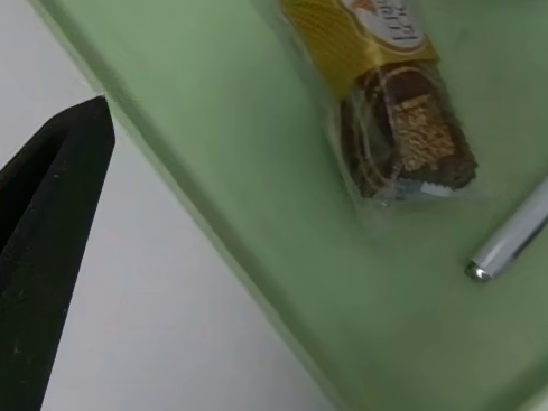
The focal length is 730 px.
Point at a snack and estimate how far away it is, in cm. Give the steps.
Location: (407, 159)
Endpoints: (311, 60), (416, 13)
Size in the image = sqrt((416 - 311)^2 + (60 - 13)^2) = 115 px
Physical size ≈ 3.7 cm
Depth = focal length * physical size / size in the image = 730 * 3.7 / 115 = 23.5 cm
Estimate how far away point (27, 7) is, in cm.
27.5
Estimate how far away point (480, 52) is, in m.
0.259
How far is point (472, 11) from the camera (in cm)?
26.2
